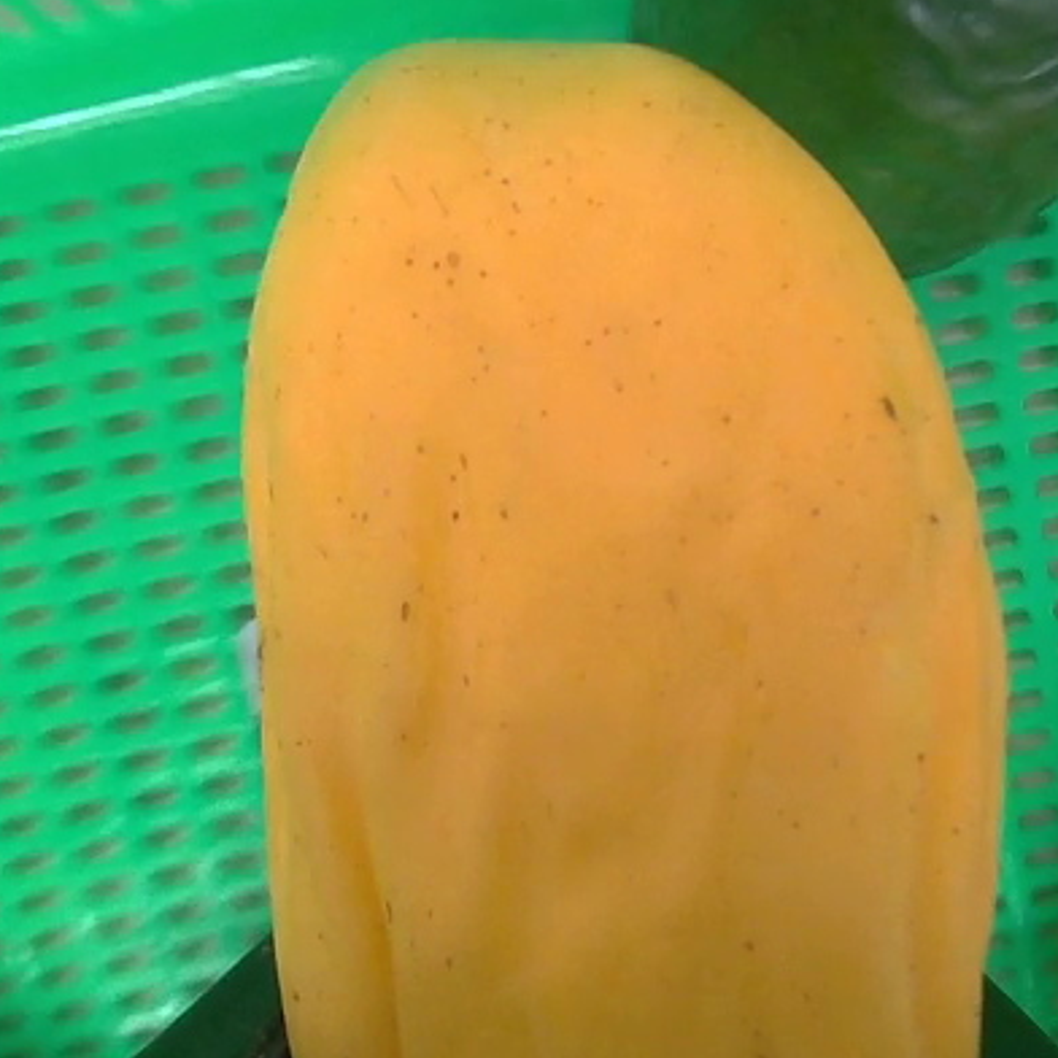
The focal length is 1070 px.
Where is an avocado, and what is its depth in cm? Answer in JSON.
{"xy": [959, 49], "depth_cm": 9.6}
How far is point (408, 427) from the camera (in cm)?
6.6
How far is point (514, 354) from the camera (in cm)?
6.6
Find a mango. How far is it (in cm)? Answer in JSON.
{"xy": [608, 643], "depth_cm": 6.5}
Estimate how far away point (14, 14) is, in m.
0.134
